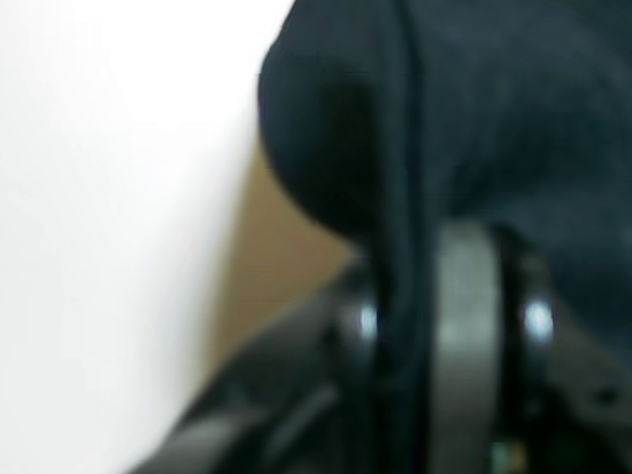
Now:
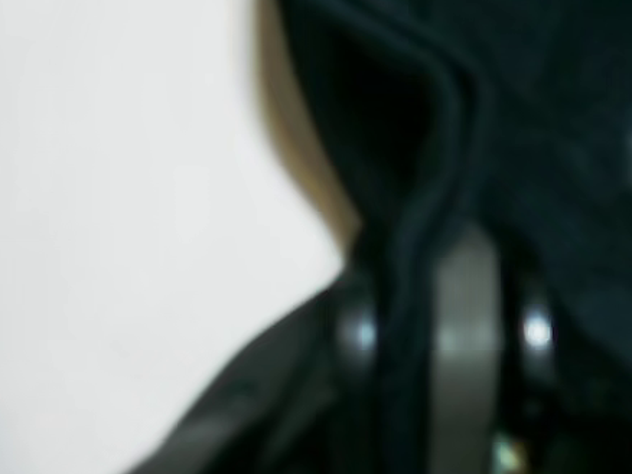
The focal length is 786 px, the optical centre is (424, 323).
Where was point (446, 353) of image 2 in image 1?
moved
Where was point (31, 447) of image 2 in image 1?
out of view
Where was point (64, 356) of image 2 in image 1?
out of view
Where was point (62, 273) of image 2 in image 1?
out of view
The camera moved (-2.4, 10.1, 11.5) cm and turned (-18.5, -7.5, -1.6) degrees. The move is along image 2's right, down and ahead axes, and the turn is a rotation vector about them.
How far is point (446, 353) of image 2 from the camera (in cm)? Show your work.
In image 1: it moved, so can't triangulate
Depth ≈ 9.4 cm
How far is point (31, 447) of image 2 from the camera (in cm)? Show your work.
In image 1: out of view, so can't triangulate
Depth ≈ 14.4 cm
